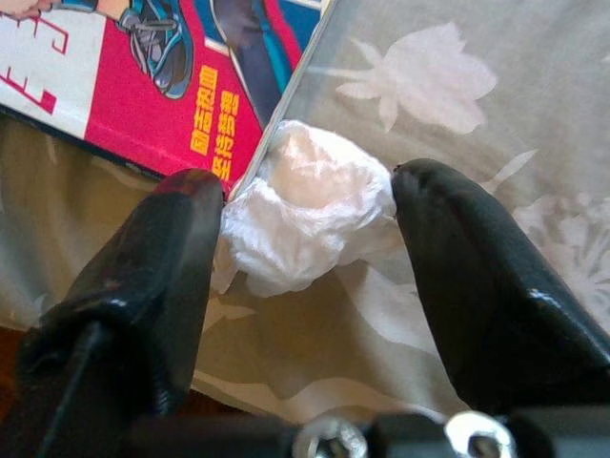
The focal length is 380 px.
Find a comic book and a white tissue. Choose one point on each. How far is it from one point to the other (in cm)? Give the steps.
Comic book: at (168, 86), depth ≈ 11.4 cm
White tissue: at (316, 210), depth ≈ 9.9 cm
Gap across the image ≈ 5.8 cm
Depth gap = 11.4 − 9.9 = 1.5 cm
Distance = √(gap across the image² + depth gap²) = √(5.8² + 1.5²) = 6.0 cm
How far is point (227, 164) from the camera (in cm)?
11.0
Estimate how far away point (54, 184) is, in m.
0.131
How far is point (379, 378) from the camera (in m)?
0.118
